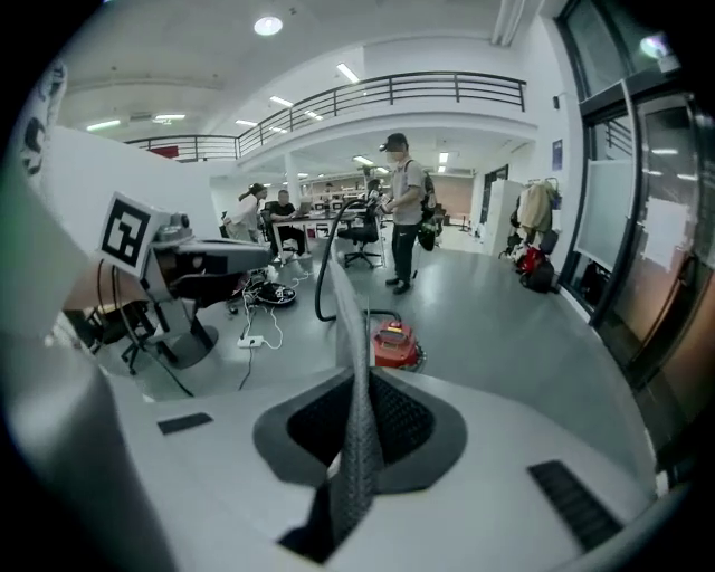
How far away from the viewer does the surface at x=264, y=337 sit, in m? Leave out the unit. 1.29
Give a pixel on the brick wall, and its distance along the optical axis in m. brick wall not found
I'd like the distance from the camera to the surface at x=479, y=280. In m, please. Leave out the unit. 2.09
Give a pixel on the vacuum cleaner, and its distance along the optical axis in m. x=393, y=341, 0.70 m
